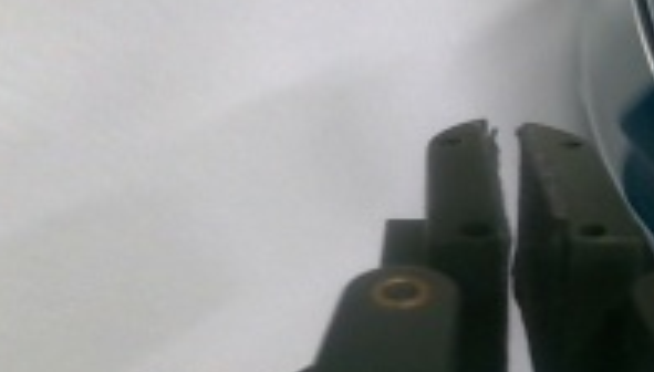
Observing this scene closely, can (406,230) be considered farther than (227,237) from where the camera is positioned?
No

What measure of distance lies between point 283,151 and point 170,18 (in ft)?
0.133

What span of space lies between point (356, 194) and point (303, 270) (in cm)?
2.1

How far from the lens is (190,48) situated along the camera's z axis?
0.565 feet

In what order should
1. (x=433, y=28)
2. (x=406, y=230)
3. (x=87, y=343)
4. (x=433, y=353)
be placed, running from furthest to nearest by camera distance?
1. (x=433, y=28)
2. (x=87, y=343)
3. (x=406, y=230)
4. (x=433, y=353)

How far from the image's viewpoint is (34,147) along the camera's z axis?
160 mm

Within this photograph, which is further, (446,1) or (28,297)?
(446,1)

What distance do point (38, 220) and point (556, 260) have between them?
0.364ft

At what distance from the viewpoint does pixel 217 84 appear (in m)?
0.170

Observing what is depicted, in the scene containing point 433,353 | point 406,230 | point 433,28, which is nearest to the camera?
point 433,353

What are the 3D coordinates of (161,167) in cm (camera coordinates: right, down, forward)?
(-3.4, -0.4, 16.2)

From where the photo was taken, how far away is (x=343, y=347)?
0.070 metres

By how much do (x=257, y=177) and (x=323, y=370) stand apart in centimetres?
10.0

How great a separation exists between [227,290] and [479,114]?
0.073 metres

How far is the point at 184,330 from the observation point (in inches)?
5.95

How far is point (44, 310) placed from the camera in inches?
5.90

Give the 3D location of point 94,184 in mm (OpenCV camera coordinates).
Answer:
(-47, 0, 159)

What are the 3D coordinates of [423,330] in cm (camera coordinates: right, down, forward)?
(1.0, 1.4, 7.1)

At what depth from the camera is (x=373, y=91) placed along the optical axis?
174 millimetres

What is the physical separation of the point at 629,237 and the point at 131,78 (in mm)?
122

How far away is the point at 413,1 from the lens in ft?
0.605

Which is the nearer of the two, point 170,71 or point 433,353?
point 433,353

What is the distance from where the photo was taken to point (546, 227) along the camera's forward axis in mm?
87
